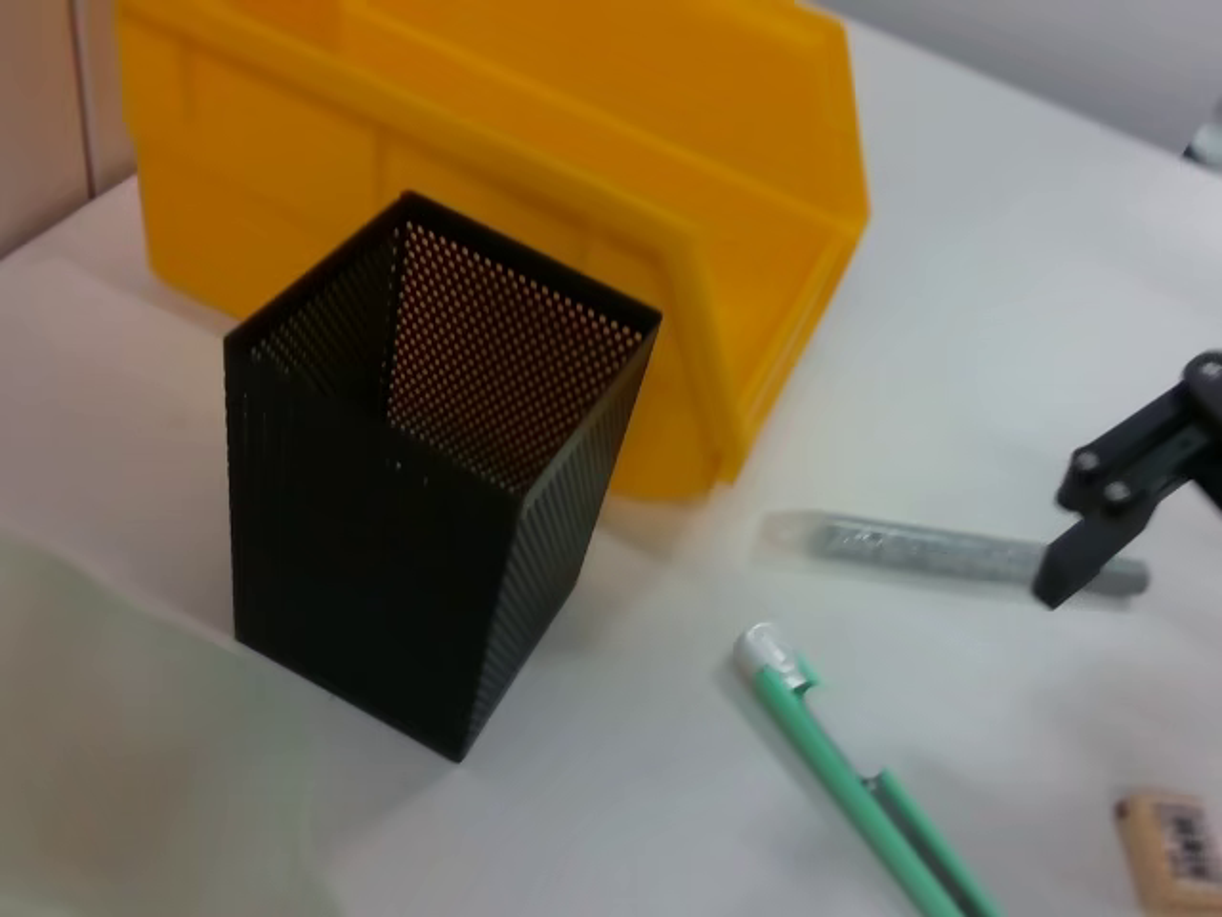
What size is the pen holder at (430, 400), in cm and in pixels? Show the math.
Physical size ~ 12.7 cm
Opposite edges: (295, 671), (510, 241)
Size in the image = sqrt((510 - 295)**2 + (671 - 241)**2) = 481 px
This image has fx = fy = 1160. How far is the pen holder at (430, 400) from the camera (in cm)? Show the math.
Distance from the camera = focal length * physical size / size in the image = 1160 * 12.7 / 481 = 30.6 cm
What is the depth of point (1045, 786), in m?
0.34
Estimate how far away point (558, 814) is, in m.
0.30
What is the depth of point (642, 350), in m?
0.27
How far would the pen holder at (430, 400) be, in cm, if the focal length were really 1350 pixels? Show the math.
Distance from the camera = focal length * physical size / size in the image = 1350 * 12.7 / 481 = 35.6 cm
